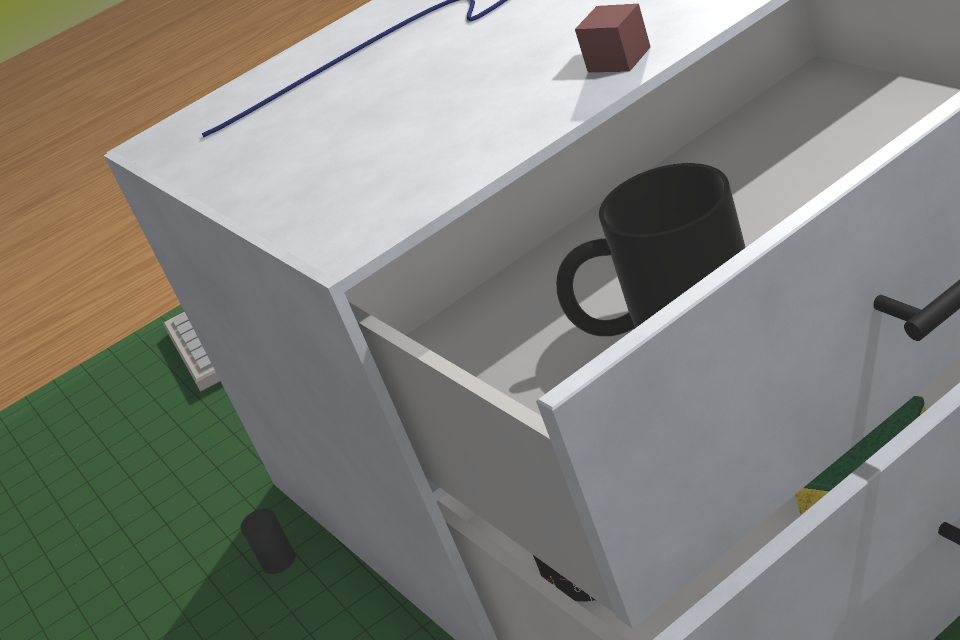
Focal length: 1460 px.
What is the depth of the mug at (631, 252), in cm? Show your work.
True size ≈ 11.9 cm
Edges: (560, 305), (728, 182)
Size in pixels = √((728 - 560)² + (305 - 182)²) = 208 px
Depth = focal length · true size / size in pixels = 1460 · 11.9 / 208 = 83.5 cm
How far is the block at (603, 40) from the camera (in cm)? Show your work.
True size ≈ 3.9 cm
Edges: (580, 47), (645, 30)
Size in pixels = √((645 - 580)² + (47 - 30)²) = 67 px
Depth = focal length · true size / size in pixels = 1460 · 3.9 / 67 = 85.0 cm
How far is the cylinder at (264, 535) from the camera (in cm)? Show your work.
True size ≈ 4.8 cm
Edges: (252, 512), (283, 570)
Size in pixels = √((283 - 252)² + (570 - 512)²) = 66 px
Depth = focal length · true size / size in pixels = 1460 · 4.8 / 66 = 106.2 cm
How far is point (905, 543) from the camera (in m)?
0.780
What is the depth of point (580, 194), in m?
1.019
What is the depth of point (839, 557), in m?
0.750
